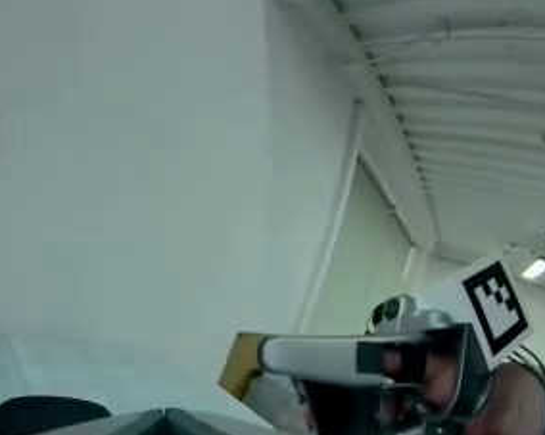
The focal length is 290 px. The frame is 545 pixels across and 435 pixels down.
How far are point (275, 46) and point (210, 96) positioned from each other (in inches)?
21.62

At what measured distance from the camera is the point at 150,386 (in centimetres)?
48.0

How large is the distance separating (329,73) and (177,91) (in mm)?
1198

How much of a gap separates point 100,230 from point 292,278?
3.956 feet

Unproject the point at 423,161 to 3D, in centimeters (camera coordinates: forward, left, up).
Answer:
(312.8, -157.2, 59.3)

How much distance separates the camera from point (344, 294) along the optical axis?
2.871 m

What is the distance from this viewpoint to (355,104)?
2196 mm

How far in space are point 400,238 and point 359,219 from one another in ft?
5.501

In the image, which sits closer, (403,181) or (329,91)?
(329,91)

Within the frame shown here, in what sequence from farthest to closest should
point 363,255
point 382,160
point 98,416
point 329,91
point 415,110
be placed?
point 363,255
point 382,160
point 415,110
point 329,91
point 98,416

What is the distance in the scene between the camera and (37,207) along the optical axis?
629 millimetres

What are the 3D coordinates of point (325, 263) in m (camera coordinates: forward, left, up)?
(1.975, -0.353, -0.295)

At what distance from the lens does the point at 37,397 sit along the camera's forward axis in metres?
0.235

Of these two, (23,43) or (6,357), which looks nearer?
(6,357)

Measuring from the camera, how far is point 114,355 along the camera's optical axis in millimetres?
539

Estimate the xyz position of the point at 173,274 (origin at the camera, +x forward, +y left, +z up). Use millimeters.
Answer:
(1044, 368, -217)

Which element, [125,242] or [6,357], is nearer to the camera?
[6,357]

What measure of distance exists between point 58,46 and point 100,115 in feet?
0.801

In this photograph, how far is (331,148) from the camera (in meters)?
1.942

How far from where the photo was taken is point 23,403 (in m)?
0.216

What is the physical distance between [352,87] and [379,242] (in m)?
1.905

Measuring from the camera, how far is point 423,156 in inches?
119.04

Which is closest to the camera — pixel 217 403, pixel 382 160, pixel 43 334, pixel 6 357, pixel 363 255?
pixel 6 357
